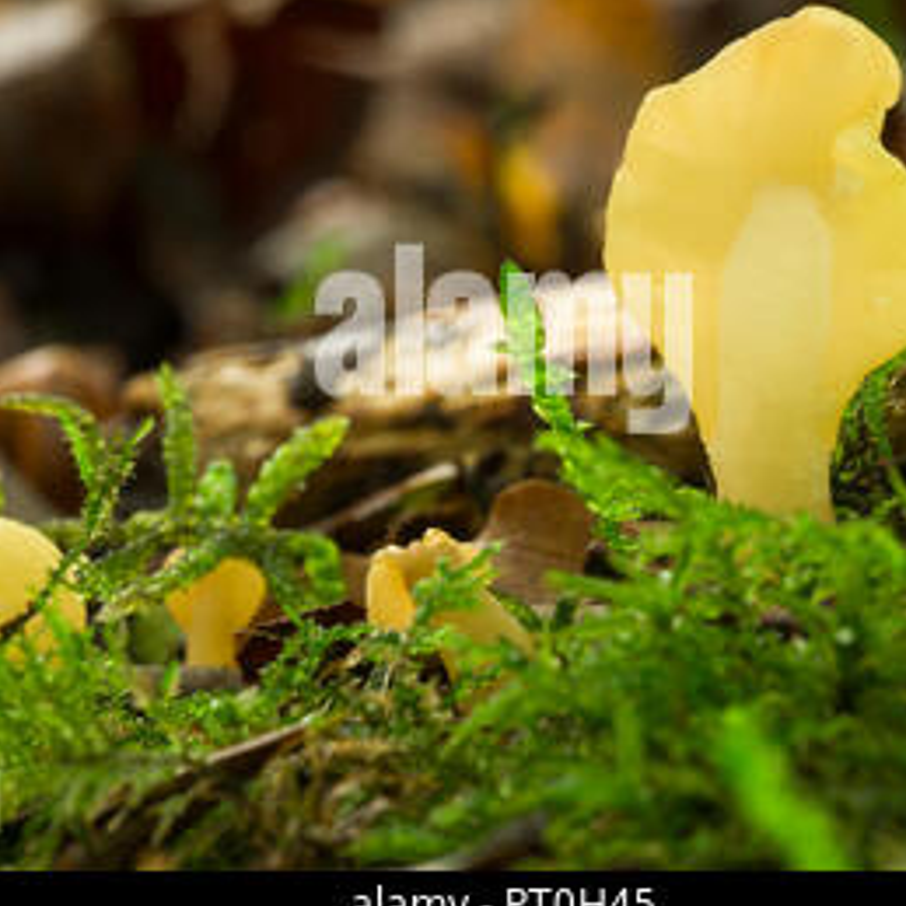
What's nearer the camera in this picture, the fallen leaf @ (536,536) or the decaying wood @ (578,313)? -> the fallen leaf
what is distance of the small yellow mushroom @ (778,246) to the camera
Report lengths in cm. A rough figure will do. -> about 18 cm
